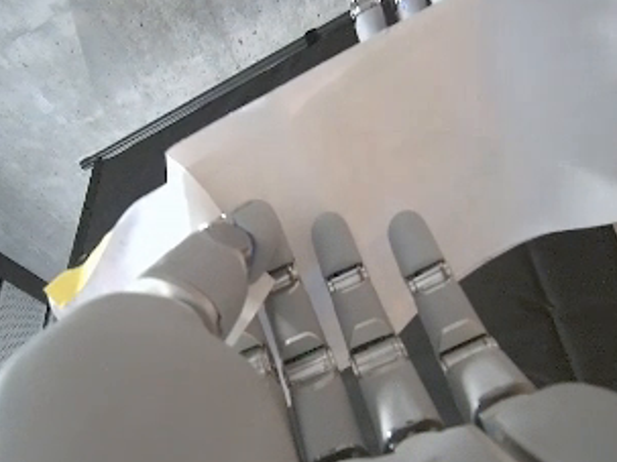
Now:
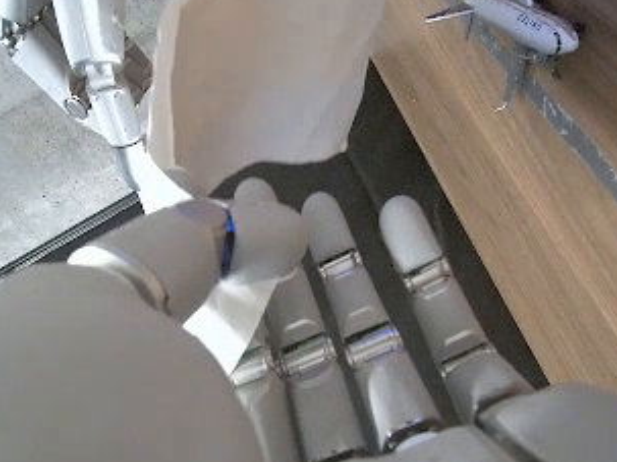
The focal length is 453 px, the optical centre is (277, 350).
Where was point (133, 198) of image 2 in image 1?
[218, 90]
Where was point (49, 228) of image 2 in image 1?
[136, 120]
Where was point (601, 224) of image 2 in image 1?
out of view
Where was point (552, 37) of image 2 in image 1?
out of view
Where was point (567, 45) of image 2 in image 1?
out of view
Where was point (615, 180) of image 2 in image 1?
out of view
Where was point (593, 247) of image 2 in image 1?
out of view
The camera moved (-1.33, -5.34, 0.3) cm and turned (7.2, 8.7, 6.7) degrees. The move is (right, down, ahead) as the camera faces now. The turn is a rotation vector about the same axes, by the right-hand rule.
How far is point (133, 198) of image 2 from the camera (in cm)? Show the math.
In image 1: (218, 90)
Lens distortion: small, but non-square pixels can throw off triangulation
Estimated depth ≈ 95.1 cm
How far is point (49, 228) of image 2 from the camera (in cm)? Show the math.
In image 1: (136, 120)
Lens distortion: small, but non-square pixels can throw off triangulation
Estimated depth ≈ 106.2 cm
